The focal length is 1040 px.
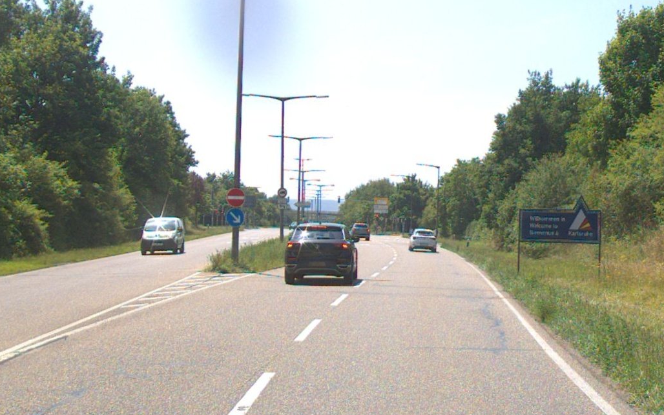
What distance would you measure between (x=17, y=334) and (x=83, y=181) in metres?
48.9

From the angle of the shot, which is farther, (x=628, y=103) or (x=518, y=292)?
(x=628, y=103)

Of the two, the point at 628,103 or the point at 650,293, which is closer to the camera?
the point at 650,293

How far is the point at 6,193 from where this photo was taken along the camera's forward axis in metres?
46.9

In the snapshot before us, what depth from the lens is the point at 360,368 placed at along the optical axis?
1115 cm

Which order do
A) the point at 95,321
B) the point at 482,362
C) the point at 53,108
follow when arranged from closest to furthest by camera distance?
the point at 482,362
the point at 95,321
the point at 53,108

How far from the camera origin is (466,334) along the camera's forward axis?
1487cm

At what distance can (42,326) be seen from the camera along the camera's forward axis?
16.1 metres

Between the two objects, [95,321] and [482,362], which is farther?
[95,321]

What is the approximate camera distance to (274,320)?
16.7 meters

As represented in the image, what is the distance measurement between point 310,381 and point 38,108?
56.8 metres

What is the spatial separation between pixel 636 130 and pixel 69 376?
41562 millimetres

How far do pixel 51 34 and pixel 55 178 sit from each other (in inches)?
515

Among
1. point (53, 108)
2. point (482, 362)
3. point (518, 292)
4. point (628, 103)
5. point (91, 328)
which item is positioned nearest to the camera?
point (482, 362)

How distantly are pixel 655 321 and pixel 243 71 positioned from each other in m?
19.9

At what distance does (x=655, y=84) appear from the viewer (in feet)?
164

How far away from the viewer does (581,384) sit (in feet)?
33.0

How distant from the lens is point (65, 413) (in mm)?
8669

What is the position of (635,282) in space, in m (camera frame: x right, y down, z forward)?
(7.34, 1.73, 24.75)

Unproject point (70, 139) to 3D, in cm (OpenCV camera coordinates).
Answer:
(-1496, -369, 6185)

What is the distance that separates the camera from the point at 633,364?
10438 millimetres

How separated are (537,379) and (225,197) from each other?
24.1 metres

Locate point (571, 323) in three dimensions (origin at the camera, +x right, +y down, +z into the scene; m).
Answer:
(3.58, 1.65, 15.32)
